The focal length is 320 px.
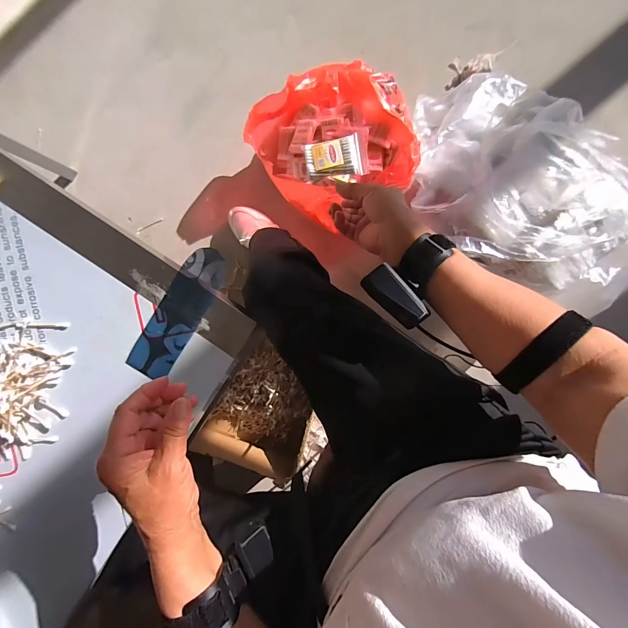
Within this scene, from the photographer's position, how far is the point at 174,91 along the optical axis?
2.875 feet

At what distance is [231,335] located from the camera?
0.42 metres

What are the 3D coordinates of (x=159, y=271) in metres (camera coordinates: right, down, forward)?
(-0.204, -0.057, 0.423)

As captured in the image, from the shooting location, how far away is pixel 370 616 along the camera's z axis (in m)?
0.18

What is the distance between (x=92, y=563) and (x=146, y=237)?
71.8 centimetres

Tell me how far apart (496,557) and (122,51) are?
124.3cm

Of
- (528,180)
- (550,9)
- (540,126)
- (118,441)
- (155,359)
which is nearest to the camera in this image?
(118,441)

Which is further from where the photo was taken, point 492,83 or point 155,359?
point 492,83

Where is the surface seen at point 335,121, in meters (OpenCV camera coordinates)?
(0.051, -0.448, 0.742)

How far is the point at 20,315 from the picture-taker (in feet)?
1.44

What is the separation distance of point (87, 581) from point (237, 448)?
367mm

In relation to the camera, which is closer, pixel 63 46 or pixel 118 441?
pixel 118 441

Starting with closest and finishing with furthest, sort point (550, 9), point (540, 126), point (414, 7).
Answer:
point (540, 126)
point (550, 9)
point (414, 7)

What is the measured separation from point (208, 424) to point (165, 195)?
2.121 ft

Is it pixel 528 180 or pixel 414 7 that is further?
pixel 414 7

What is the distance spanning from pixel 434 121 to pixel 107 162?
2.883ft

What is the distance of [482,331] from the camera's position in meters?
0.29

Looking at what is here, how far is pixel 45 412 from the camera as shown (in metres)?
0.44

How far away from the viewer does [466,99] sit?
0.68 metres

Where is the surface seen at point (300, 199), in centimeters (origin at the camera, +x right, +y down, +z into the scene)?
(-3.3, -27.2, 75.7)

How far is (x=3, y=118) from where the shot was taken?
0.89m

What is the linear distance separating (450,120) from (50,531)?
3.284ft

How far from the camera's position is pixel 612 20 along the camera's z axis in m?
0.76
